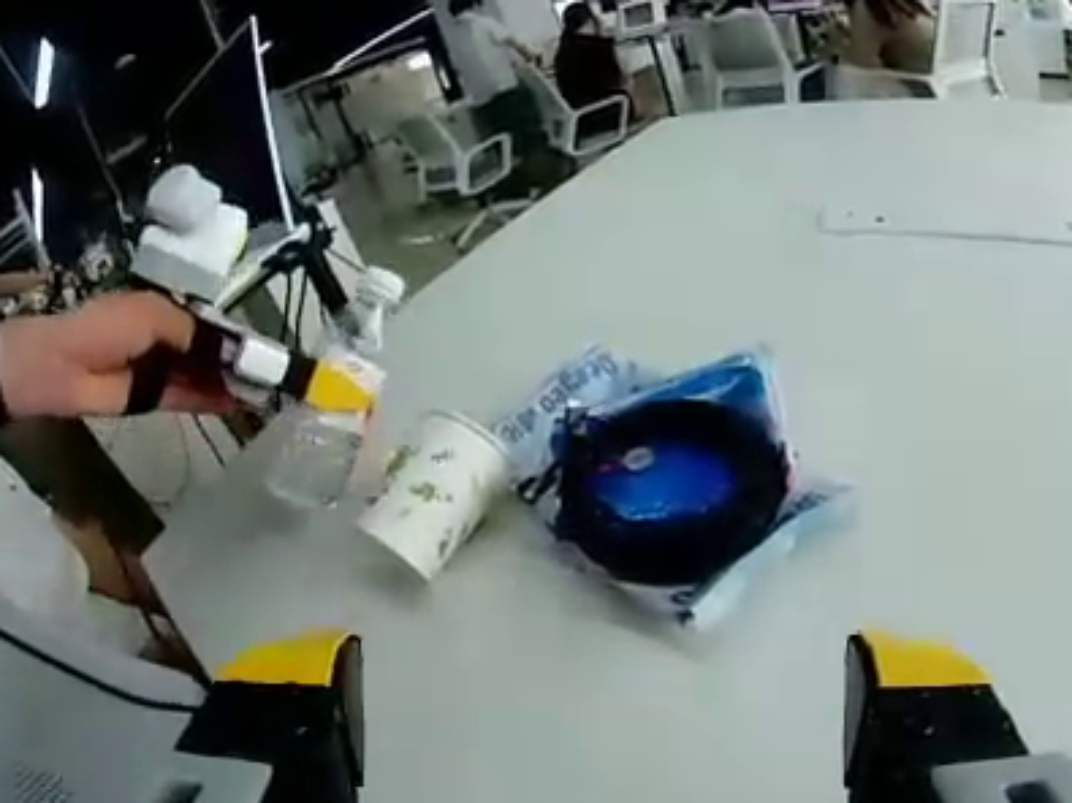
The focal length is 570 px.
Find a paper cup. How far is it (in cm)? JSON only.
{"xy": [449, 470], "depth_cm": 28.9}
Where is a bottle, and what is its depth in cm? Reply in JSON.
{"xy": [318, 443], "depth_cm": 32.6}
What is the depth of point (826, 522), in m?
0.234
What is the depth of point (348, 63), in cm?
448.8
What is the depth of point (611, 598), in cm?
25.6
